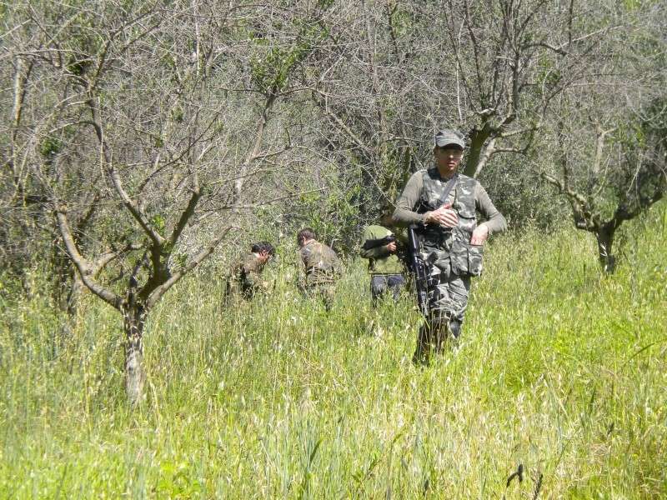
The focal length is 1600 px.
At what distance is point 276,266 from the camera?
1712 cm

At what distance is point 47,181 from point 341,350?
2.37 m

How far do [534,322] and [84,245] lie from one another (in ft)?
11.3

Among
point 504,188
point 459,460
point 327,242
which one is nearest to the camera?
point 459,460

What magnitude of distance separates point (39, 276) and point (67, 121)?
1699 millimetres

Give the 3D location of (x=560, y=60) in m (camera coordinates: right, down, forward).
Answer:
(2.12, -1.77, 14.94)

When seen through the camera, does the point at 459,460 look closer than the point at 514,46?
Yes

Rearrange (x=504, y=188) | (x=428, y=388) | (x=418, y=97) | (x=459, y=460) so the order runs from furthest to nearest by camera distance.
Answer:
(x=504, y=188), (x=418, y=97), (x=428, y=388), (x=459, y=460)

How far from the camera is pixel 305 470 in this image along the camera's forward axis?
19.4 feet

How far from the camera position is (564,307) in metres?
13.1

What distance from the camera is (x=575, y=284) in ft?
53.6

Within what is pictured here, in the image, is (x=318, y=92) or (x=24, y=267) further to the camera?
(x=24, y=267)

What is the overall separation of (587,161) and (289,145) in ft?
38.9

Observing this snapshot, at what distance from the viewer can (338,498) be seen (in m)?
5.94

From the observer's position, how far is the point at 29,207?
35.2 ft

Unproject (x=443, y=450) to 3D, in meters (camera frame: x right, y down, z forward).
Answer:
(0.44, 0.80, 6.36)

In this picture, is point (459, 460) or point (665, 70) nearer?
point (459, 460)

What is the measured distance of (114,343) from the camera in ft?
34.9

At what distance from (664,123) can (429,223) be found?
944 cm

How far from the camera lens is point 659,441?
22.7 ft

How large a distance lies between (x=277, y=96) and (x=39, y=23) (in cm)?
204

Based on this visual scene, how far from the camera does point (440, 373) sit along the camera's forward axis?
30.7 ft

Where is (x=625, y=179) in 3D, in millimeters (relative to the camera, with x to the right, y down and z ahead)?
(3419, -824, 18687)
